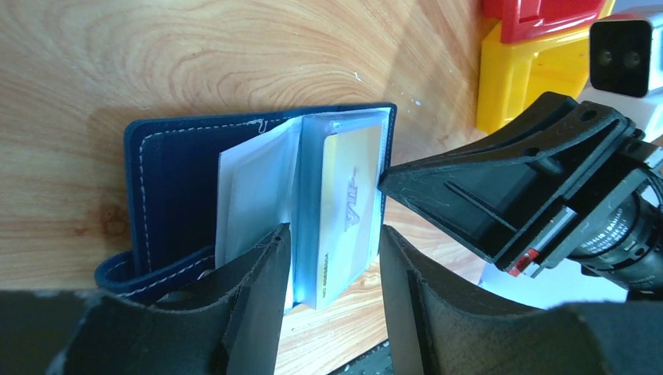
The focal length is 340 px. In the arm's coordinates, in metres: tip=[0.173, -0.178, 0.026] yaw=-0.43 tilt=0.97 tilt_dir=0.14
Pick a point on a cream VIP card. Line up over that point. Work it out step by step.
Cream VIP card: at (348, 211)
Spot straight below the gripper: (327, 227)
Error right in the picture ≈ 0.018 m
Error up in the picture ≈ 0.001 m
Picture right, in the arm's axes = (cos(yaw), sin(yaw)) = (cos(-0.43), sin(-0.43)) = (0.909, -0.417)
Picture up, in the arm's axes = (-sin(yaw), cos(yaw)) = (0.417, 0.909)
Move = error right · picture right + error up · picture up = 0.018 · (0.909, -0.417) + 0.001 · (0.417, 0.909) = (0.017, -0.007) m
Goal = tip + move = (0.173, -0.178) + (0.017, -0.007) = (0.190, -0.185) m
Length of the move = √(0.017² + (-0.007)²) = 0.018 m
Lined up to begin with (within 0.02 m)? 0.018 < 0.02, so yes
